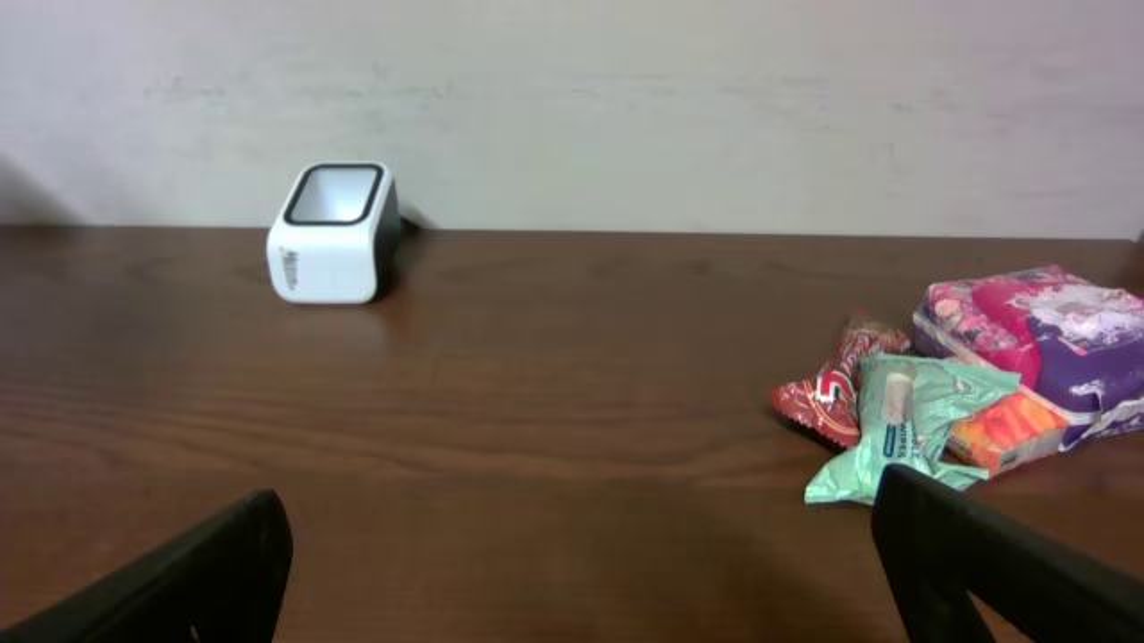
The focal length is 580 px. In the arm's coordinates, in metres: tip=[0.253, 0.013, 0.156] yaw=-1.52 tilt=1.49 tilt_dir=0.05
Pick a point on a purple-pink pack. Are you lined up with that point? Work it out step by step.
Purple-pink pack: pixel (1055, 327)
Spot straight below the gripper: below the picture
Gap right in the picture ≈ 0.289 m
Gap up in the picture ≈ 0.231 m
Picture right, in the arm's axes = (cos(yaw), sin(yaw)) = (cos(-1.52), sin(-1.52)) = (0.051, -0.999)
Picture up, in the arm's axes = (-sin(yaw), cos(yaw)) = (0.999, 0.051)
Move = gap right × picture right + gap up × picture up = 0.289 × (0.051, -0.999) + 0.231 × (0.999, 0.051) = (0.246, -0.277) m
New position = tip + move = (0.253, 0.013) + (0.246, -0.277) = (0.499, -0.264) m
Distance to move = √(0.246² + (-0.277)²) = 0.370 m
Lined up (within 0.02 m)? 0.370 ≥ 0.02, so no
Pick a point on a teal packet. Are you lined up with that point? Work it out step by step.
Teal packet: pixel (923, 393)
Spot straight below the gripper: below the picture
Gap right in the picture ≈ 0.195 m
Gap up in the picture ≈ 0.192 m
Picture right, in the arm's axes = (cos(yaw), sin(yaw)) = (cos(-1.52), sin(-1.52)) = (0.051, -0.999)
Picture up, in the arm's axes = (-sin(yaw), cos(yaw)) = (0.999, 0.051)
Move = gap right × picture right + gap up × picture up = 0.195 × (0.051, -0.999) + 0.192 × (0.999, 0.051) = (0.202, -0.185) m
New position = tip + move = (0.253, 0.013) + (0.202, -0.185) = (0.455, -0.172) m
Distance to move = √(0.202² + (-0.185)²) = 0.274 m
Lined up (within 0.02 m)? 0.274 ≥ 0.02, so no
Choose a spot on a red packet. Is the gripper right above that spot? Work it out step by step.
Red packet: pixel (815, 400)
Spot straight below the gripper: below the picture
Gap right in the picture ≈ 0.138 m
Gap up in the picture ≈ 0.194 m
Picture right, in the arm's axes = (cos(yaw), sin(yaw)) = (cos(-1.52), sin(-1.52)) = (0.051, -0.999)
Picture up, in the arm's axes = (-sin(yaw), cos(yaw)) = (0.999, 0.051)
Move = gap right × picture right + gap up × picture up = 0.138 × (0.051, -0.999) + 0.194 × (0.999, 0.051) = (0.201, -0.128) m
New position = tip + move = (0.253, 0.013) + (0.201, -0.128) = (0.454, -0.115) m
Distance to move = √(0.201² + (-0.128)²) = 0.238 m
Lined up (within 0.02 m)? 0.238 ≥ 0.02, so no
